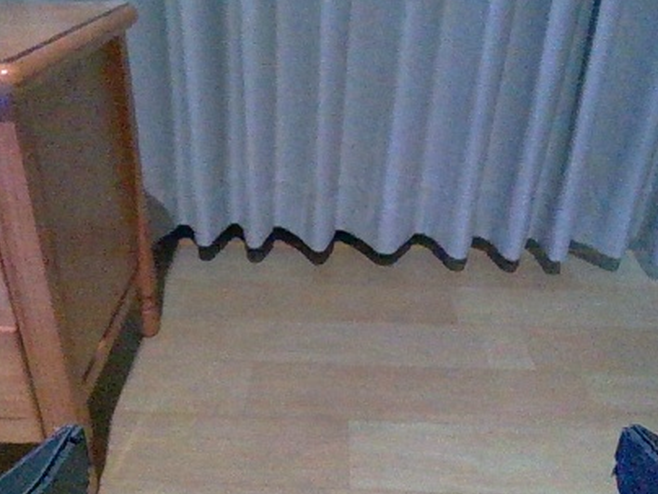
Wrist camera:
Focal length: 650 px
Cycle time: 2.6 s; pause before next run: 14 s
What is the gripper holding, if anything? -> Nothing
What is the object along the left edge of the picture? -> It is a piece of brown wooden furniture with legs, like a small cabinet.
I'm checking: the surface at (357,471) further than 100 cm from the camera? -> Nope.
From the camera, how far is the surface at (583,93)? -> Roughly 108.2 cm.
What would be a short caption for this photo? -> Quiet corner of a room
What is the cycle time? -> The cycle time is 2.6 s.
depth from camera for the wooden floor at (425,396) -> Roughly 93.4 cm.
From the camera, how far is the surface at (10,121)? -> Roughly 51.7 cm.
